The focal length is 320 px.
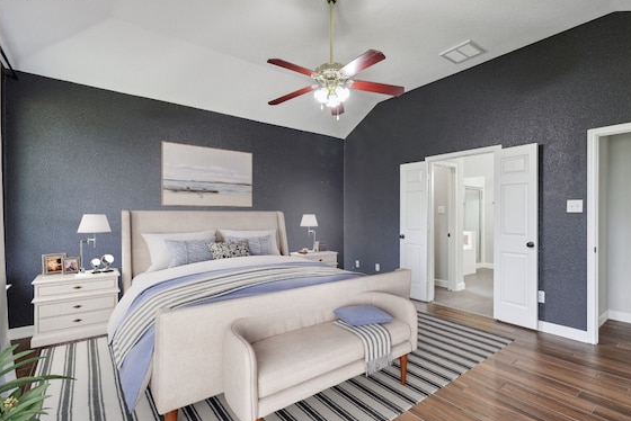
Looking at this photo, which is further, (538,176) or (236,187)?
(236,187)

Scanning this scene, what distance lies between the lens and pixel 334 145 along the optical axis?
610 cm

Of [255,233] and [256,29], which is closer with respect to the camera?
[256,29]

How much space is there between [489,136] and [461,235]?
2.05m

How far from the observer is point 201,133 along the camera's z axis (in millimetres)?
4555

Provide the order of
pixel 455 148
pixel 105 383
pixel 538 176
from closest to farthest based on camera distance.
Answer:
1. pixel 105 383
2. pixel 538 176
3. pixel 455 148

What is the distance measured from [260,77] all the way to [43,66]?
7.62 ft

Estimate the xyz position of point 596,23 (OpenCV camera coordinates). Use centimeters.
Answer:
(284, -189, 323)

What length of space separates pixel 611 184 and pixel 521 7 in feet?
8.45

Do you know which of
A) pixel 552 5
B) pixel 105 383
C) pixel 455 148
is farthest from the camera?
pixel 455 148

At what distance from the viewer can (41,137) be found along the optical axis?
11.6ft

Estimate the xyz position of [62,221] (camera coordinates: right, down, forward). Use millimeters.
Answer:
(-2798, 121, 3614)

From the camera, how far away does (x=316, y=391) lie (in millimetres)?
1956

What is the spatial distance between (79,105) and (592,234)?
18.7ft

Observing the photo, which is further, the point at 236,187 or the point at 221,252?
the point at 236,187

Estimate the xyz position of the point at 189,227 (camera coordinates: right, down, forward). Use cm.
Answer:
(-164, 23, 423)

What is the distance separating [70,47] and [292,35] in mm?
2234

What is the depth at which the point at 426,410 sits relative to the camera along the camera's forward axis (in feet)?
6.95

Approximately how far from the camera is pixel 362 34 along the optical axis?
337 centimetres

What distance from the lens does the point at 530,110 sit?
12.1 ft

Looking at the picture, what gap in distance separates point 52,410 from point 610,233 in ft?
19.1

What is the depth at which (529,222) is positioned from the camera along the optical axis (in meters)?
3.60

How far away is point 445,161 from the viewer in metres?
4.92
